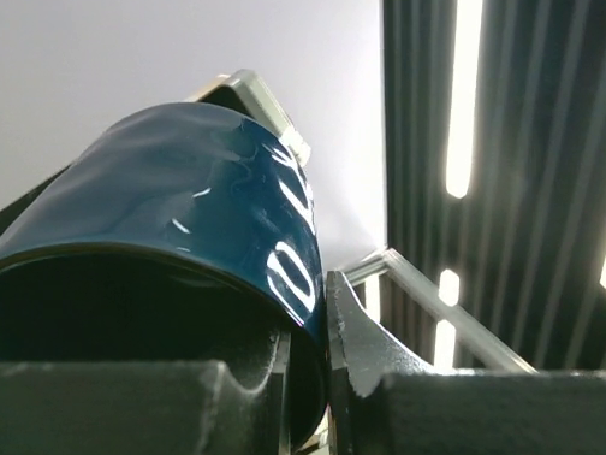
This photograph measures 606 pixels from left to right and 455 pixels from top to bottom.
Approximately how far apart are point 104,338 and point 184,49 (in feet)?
1.90

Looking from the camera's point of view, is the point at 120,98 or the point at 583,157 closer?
the point at 120,98

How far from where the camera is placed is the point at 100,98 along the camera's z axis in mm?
638

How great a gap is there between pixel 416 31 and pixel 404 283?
2.09 m

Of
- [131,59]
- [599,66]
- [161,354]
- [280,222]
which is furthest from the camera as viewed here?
[599,66]

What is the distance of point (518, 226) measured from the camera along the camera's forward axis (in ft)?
8.10

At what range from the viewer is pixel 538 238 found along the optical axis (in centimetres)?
237.9

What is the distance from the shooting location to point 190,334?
17.2cm

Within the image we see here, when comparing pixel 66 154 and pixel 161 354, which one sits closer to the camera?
pixel 161 354

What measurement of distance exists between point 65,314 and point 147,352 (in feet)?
0.10

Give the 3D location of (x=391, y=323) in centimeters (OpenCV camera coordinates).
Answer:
(77.1, 83.2, 409.1)

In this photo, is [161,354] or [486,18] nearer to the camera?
[161,354]

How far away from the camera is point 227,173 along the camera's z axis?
12.4cm

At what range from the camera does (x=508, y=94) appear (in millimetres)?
2194

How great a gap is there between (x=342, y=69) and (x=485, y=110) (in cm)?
183.5

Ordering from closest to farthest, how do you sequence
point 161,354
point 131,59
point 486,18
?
point 161,354, point 131,59, point 486,18

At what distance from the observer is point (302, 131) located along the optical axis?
0.80m

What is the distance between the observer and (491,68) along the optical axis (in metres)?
2.23

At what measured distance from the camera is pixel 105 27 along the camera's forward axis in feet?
1.97

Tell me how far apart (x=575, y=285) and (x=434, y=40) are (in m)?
1.48

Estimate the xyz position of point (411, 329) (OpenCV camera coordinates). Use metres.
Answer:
(0.876, 0.816, 3.764)

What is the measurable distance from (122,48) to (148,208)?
0.60m

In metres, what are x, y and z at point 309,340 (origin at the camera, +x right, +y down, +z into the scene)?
(0.001, 0.025, 0.105)
